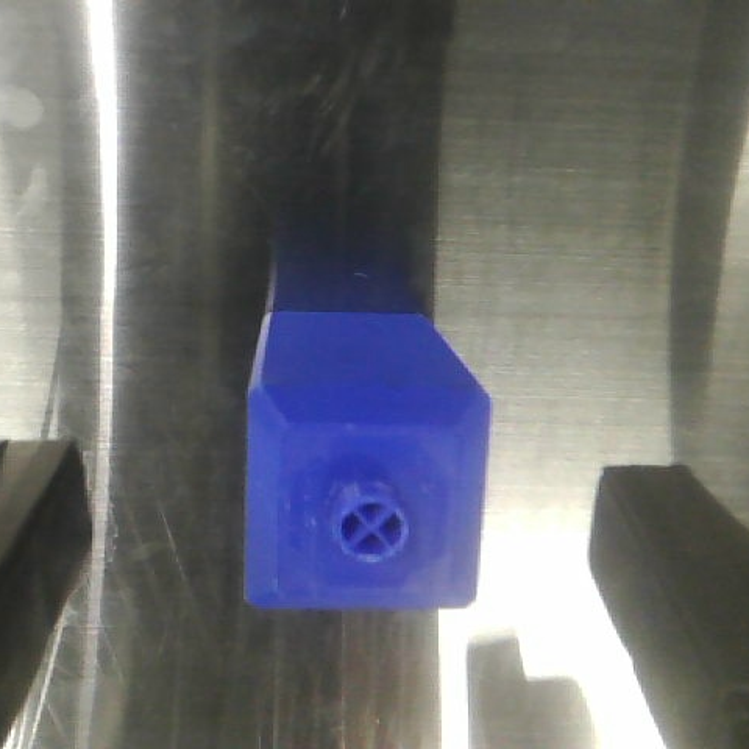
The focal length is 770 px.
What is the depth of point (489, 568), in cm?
22.2
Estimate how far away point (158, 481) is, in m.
0.212
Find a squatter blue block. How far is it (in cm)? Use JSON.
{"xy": [367, 414], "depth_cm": 13.6}
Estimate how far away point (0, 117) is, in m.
0.188
